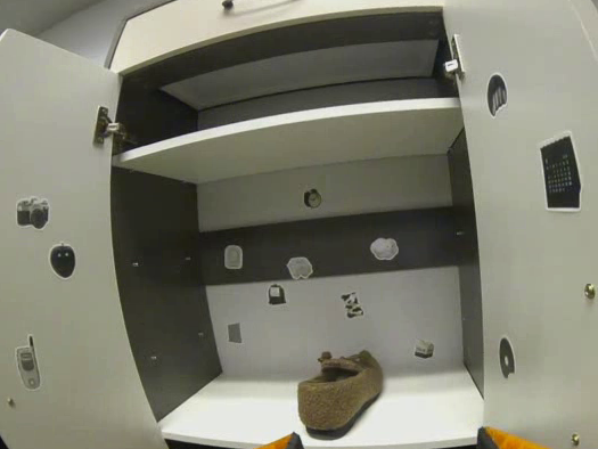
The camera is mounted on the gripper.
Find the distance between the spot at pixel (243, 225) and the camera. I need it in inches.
From the viewpoint of this photo, the spot at pixel (243, 225) is 29 in away.

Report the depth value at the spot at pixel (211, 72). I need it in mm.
The z-distance from the camera to the spot at pixel (211, 72) is 585 mm.

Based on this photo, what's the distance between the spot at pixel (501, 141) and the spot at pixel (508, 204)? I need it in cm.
The real-world distance between the spot at pixel (501, 141) and the spot at pixel (508, 204) is approximately 6 cm.

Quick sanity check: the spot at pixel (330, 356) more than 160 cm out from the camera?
no

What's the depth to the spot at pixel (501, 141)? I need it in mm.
The spot at pixel (501, 141) is at a depth of 258 mm.

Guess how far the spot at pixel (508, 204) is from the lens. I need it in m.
The spot at pixel (508, 204) is at a depth of 0.26 m.

